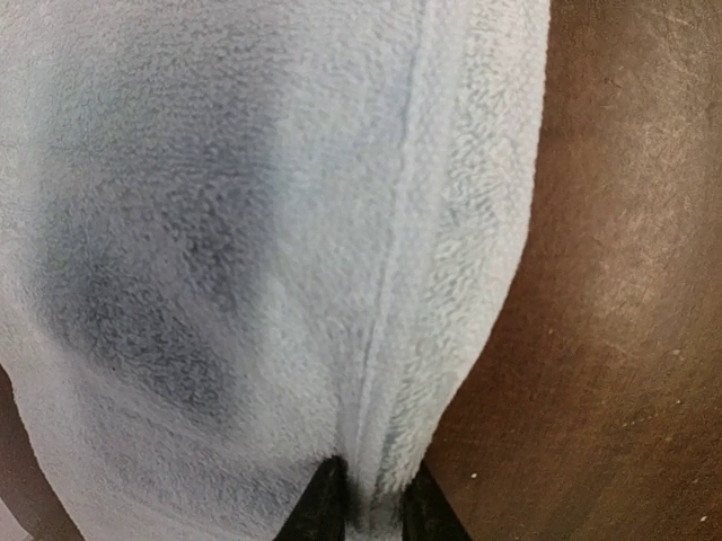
Question: the move, not forward, that aims the claw at the towel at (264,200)?
Answer: left 0.8in and up 2.9in

